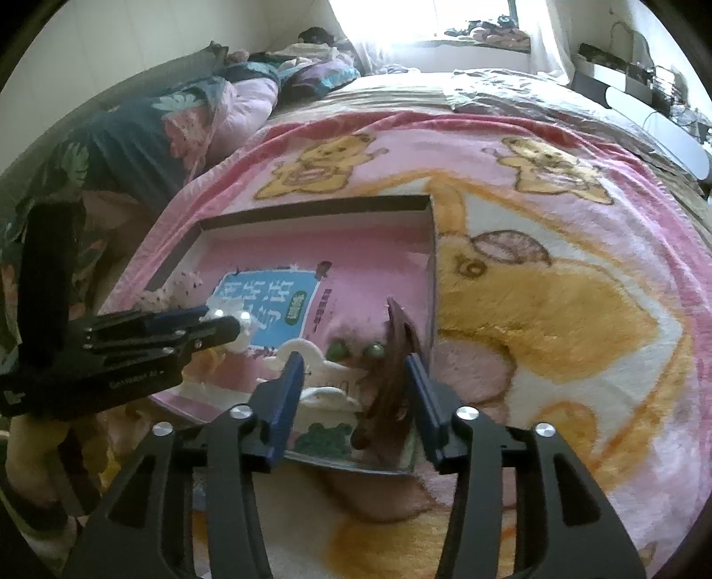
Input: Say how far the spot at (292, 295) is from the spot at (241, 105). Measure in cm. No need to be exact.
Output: Approx. 70 centimeters.
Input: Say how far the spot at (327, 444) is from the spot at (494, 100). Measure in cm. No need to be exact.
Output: Approx. 75 centimeters.
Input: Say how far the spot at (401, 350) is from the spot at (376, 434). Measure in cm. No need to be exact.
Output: Approx. 5 centimeters.
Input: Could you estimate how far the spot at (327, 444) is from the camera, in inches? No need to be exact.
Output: Approx. 6 inches.
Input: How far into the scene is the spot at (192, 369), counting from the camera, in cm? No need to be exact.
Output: Approx. 19 centimeters.
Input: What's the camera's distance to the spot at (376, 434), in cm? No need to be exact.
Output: Approx. 13 centimeters.
